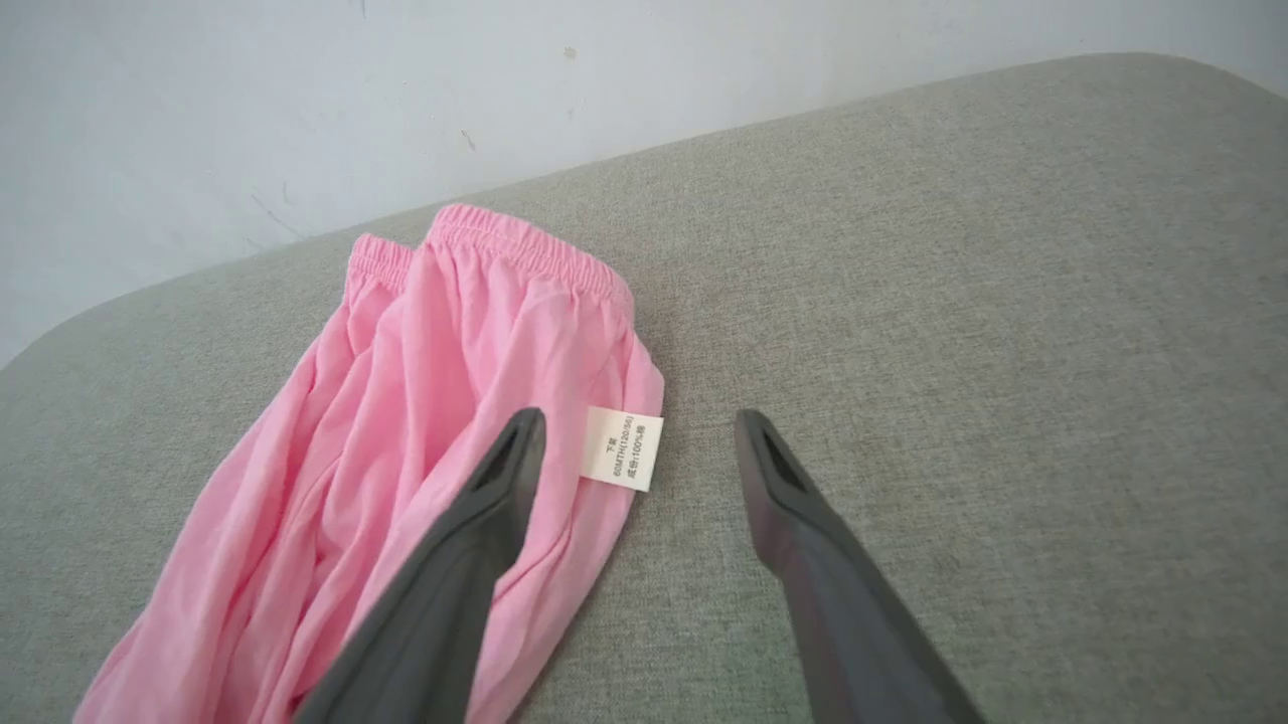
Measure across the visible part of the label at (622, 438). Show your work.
True span ≈ 2.3 cm
Opposite edges: (615, 484), (626, 413)
Span in pixels = √((626 - 615)² + (484 - 413)²) = 72 px
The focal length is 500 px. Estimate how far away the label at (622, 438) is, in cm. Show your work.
Distance = focal length · true span / span in pixels = 500 · 2.3 / 72 = 16.0 cm
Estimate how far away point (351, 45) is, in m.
0.417
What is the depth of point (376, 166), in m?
0.504
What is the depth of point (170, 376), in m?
0.297
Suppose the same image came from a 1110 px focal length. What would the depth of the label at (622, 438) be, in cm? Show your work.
Distance = focal length · true span / span in pixels = 1110 · 2.3 / 72 = 35.5 cm
